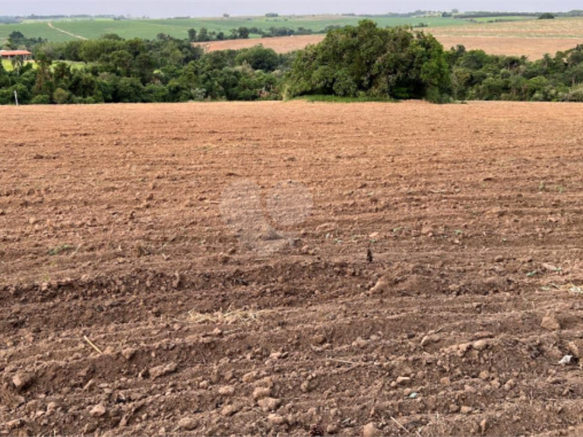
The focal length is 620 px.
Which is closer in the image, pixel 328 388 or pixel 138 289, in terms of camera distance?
pixel 328 388

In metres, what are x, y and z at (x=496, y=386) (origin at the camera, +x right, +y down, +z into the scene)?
(1.10, 0.90, 3.39)

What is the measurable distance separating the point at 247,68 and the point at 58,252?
4966cm

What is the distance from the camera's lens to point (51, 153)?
29.6 feet

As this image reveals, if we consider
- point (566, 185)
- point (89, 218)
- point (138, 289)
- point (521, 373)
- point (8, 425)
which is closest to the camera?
point (8, 425)

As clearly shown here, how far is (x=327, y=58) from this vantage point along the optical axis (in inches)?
976

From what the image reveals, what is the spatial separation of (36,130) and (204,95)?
81.4 ft

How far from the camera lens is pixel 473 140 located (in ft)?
36.2

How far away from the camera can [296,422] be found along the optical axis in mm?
3078

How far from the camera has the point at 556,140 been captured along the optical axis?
10979mm

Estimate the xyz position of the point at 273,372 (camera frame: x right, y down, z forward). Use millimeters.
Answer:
(-103, 864, 3485)

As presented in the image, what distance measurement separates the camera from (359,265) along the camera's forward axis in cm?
496

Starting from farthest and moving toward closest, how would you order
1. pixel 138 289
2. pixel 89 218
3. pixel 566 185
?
pixel 566 185, pixel 89 218, pixel 138 289

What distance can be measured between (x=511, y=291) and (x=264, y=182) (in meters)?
3.72

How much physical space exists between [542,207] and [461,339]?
3.40 metres

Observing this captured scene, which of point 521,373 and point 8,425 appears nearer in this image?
point 8,425

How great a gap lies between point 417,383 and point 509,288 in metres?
1.63

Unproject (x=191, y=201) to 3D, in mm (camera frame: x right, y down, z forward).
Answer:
(-1075, -189, 6680)

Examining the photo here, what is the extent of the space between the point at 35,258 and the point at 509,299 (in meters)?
3.60

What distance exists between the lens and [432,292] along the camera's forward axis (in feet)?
15.0

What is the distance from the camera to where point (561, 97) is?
32724 millimetres

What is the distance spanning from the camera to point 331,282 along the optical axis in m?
4.68

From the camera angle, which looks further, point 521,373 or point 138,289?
point 138,289
